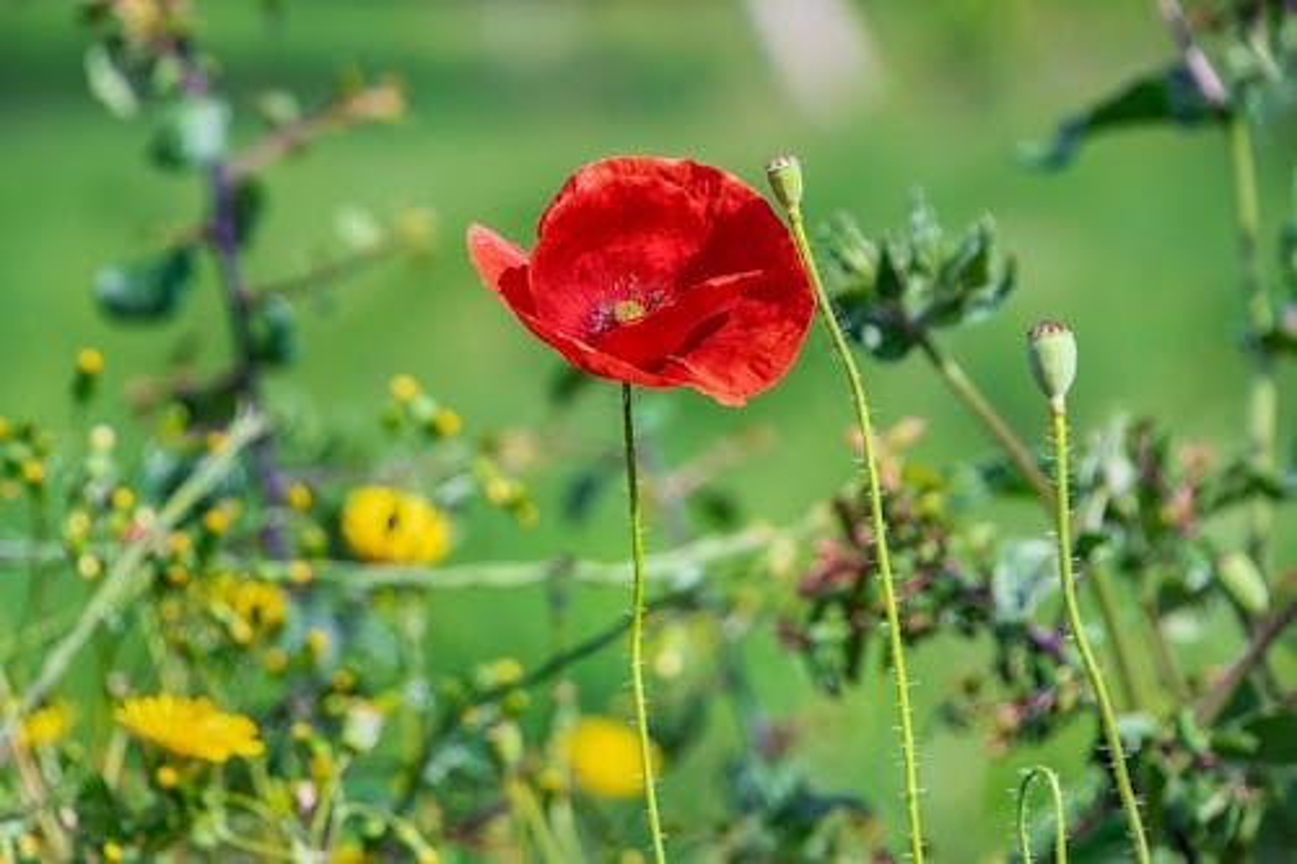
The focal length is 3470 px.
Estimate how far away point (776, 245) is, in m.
0.647
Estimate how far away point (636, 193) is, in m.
0.662
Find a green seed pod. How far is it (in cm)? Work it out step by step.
Location: (1051, 356)
Endpoints: (1046, 320), (1059, 398)
Size in the image = sqrt((1059 - 1046)**2 + (398 - 320)**2) = 79 px
Physical size ~ 1.4 cm
Depth = focal length * physical size / size in the image = 3470 * 1.4 / 79 = 61.5 cm
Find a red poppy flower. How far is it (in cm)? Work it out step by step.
Location: (657, 278)
Endpoints: (470, 234), (810, 312)
Size in the image = sqrt((810 - 470)**2 + (312 - 234)**2) = 349 px
Physical size ~ 6.6 cm
Depth = focal length * physical size / size in the image = 3470 * 6.6 / 349 = 65.6 cm
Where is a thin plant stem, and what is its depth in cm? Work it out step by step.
Location: (880, 538)
Endpoints: (792, 206), (922, 860)
Size in the image = sqrt((922 - 792)**2 + (860 - 206)**2) = 667 px
Physical size ~ 11.7 cm
Depth = focal length * physical size / size in the image = 3470 * 11.7 / 667 = 60.9 cm
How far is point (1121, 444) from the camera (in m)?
0.812
